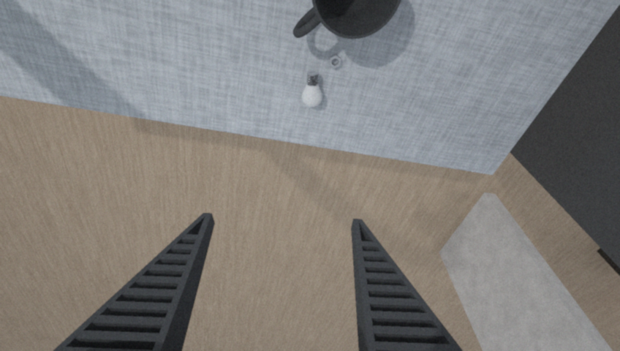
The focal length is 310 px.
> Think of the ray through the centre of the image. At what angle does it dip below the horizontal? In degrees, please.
51°.
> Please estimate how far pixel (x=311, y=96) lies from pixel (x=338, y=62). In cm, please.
6.2 cm.
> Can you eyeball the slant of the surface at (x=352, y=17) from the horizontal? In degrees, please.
84°.
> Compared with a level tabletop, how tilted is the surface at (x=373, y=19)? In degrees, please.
86°.
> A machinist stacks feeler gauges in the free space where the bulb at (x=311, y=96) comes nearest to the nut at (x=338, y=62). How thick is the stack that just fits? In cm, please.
1.9 cm.
